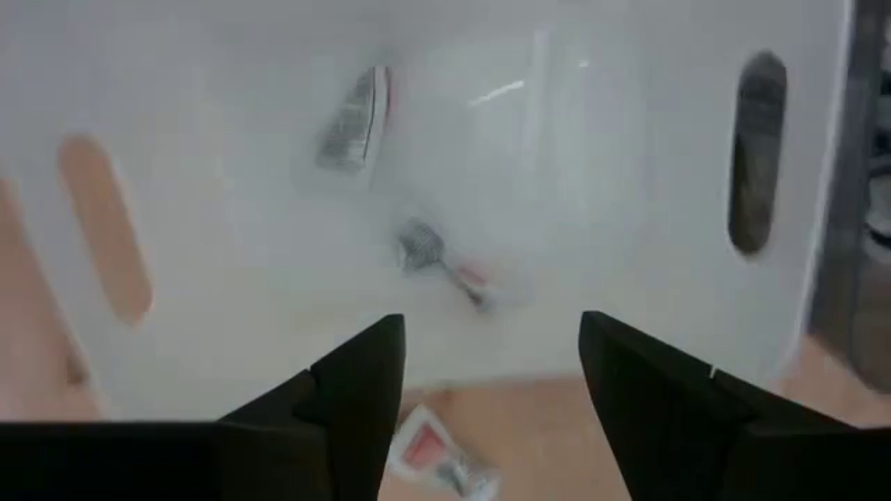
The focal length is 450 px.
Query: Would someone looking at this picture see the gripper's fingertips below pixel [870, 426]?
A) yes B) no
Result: B) no
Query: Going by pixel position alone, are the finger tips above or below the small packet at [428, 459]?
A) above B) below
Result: A) above
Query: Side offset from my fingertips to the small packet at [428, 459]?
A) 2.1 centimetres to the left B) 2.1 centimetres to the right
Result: A) 2.1 centimetres to the left
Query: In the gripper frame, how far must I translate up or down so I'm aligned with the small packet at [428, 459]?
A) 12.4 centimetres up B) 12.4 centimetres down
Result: B) 12.4 centimetres down
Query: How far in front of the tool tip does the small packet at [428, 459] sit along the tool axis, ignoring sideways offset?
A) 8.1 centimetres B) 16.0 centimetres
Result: A) 8.1 centimetres
